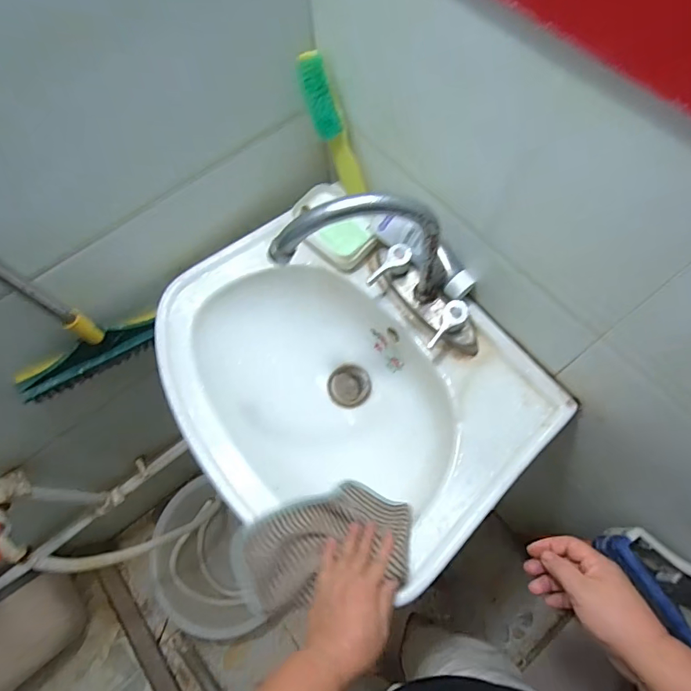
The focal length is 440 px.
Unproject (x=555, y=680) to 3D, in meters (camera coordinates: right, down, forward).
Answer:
(0.438, 0.699, 0.908)

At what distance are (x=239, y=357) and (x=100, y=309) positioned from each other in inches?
7.24

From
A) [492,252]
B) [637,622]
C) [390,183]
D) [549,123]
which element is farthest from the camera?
[390,183]

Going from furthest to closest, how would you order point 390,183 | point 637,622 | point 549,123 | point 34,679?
point 34,679 > point 390,183 > point 637,622 > point 549,123

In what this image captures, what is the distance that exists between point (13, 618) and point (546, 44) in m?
1.24

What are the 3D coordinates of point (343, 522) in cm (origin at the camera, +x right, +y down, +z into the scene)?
(-0.2, 20.5, 50.2)

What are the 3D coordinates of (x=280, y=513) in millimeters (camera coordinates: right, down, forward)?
(-75, 194, 502)

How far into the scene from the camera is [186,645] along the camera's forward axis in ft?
3.42

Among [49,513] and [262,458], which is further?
[49,513]

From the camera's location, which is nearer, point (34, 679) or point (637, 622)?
point (637, 622)

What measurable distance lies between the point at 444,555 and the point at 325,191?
19.09 inches

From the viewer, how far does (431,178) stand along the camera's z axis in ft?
1.59

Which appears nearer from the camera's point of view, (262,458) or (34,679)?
(262,458)

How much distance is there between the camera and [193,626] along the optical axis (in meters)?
1.04

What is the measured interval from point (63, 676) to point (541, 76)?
1.35 meters

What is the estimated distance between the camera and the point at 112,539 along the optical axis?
1.16m

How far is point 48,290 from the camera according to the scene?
0.48 metres

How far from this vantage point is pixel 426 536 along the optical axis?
492 mm

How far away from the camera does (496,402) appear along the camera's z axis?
20.89 inches

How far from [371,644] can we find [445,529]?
142 mm

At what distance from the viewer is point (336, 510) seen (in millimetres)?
509

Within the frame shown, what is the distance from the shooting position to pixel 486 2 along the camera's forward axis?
292mm

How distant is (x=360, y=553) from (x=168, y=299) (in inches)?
15.91
